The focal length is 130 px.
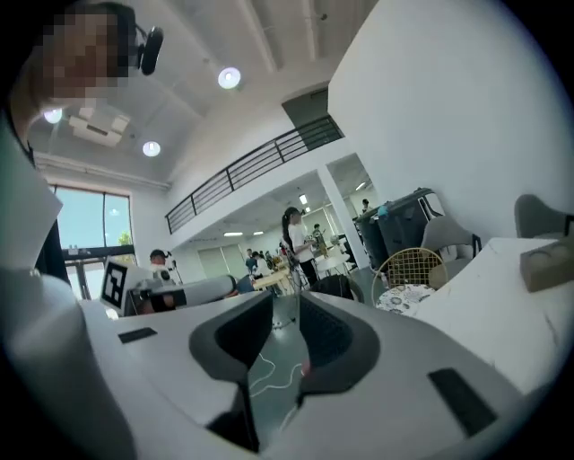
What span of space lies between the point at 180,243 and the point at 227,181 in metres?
2.689

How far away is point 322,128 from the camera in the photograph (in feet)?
10.027

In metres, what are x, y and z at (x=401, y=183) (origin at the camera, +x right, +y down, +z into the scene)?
(1.737, -0.651, 1.645)

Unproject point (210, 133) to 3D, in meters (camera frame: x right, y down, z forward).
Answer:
(-2.646, -3.187, 3.708)

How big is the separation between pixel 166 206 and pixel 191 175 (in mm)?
1717

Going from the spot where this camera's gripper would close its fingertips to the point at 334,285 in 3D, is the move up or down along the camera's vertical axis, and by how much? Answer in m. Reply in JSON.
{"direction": "down", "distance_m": 0.485}

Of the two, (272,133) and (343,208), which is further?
(272,133)

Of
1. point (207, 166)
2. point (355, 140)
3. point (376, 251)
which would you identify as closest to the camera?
point (376, 251)

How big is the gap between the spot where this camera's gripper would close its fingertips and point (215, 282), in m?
0.074

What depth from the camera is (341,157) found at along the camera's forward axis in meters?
2.792

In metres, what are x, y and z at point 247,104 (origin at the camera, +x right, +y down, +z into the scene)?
(-1.302, -4.010, 3.449)

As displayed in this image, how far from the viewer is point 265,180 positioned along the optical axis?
3189 millimetres

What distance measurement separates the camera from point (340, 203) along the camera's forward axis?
2.812 meters

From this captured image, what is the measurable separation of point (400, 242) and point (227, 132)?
5.073 metres

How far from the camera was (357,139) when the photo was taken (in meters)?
2.305

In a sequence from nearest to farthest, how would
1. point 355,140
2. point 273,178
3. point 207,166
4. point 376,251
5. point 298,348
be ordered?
point 298,348
point 376,251
point 355,140
point 273,178
point 207,166

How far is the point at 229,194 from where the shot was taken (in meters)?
3.424

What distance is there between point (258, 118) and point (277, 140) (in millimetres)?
1186

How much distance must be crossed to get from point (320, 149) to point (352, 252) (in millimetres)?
2490

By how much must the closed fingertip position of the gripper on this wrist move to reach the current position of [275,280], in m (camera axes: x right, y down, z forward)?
(-0.284, 1.298, 3.098)

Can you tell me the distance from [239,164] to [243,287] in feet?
10.443

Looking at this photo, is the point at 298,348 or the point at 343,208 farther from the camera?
the point at 343,208

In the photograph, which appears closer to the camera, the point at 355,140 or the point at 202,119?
the point at 355,140

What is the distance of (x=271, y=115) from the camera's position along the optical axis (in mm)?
3374

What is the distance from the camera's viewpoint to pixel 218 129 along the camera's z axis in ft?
11.995

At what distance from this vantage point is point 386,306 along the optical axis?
0.718m

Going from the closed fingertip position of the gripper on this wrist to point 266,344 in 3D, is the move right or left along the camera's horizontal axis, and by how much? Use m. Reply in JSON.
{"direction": "left", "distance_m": 0.270}
